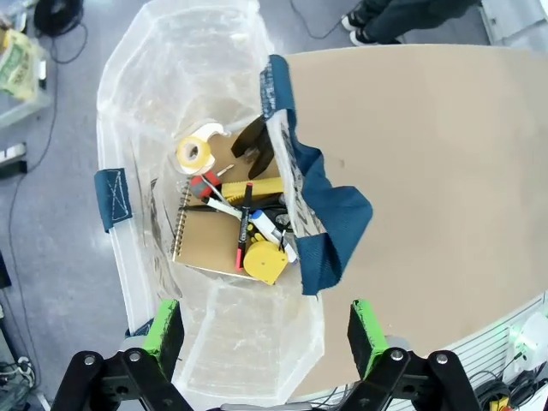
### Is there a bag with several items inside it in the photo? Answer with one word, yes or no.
Yes

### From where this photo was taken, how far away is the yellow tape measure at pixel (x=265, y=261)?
0.43 metres.

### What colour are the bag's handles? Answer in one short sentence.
The bag's handles are navy blue.

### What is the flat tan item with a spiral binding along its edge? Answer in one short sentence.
It is a spiral notebook.

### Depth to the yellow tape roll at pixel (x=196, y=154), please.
0.45 metres.

